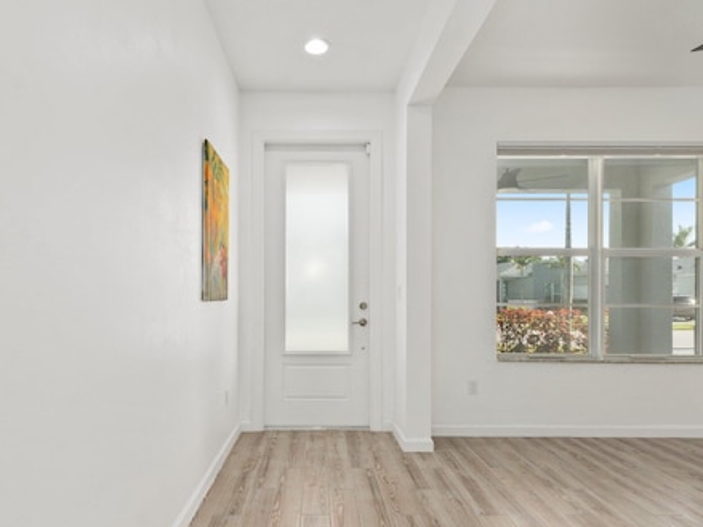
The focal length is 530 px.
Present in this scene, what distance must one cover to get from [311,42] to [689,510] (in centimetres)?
339

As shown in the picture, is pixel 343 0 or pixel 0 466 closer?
pixel 0 466

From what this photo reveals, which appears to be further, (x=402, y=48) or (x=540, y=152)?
(x=540, y=152)

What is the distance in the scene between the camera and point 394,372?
164 inches

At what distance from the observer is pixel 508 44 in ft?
11.7

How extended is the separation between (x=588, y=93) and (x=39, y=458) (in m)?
4.48

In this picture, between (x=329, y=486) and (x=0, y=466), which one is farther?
(x=329, y=486)

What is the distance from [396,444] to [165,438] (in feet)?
7.05

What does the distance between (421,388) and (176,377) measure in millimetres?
1964

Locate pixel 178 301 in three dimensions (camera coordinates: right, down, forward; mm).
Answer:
(-768, 172, 2306)

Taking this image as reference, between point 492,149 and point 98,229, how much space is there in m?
3.44

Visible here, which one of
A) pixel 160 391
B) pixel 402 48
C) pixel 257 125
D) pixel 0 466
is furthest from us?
pixel 257 125

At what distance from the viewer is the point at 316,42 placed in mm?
3426

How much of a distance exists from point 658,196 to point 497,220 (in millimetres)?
1350

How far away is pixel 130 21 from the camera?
1.74 m

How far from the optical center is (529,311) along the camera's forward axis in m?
4.35

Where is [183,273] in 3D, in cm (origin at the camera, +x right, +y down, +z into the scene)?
(-77, 5, 239)

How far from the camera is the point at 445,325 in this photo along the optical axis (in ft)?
13.8

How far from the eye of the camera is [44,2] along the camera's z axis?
1.18 meters

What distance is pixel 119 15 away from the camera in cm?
163

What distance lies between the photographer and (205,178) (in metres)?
2.83

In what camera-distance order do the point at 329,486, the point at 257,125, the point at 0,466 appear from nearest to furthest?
the point at 0,466, the point at 329,486, the point at 257,125

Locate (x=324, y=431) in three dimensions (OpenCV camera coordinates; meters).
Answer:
(-0.22, 1.34, 4.16)
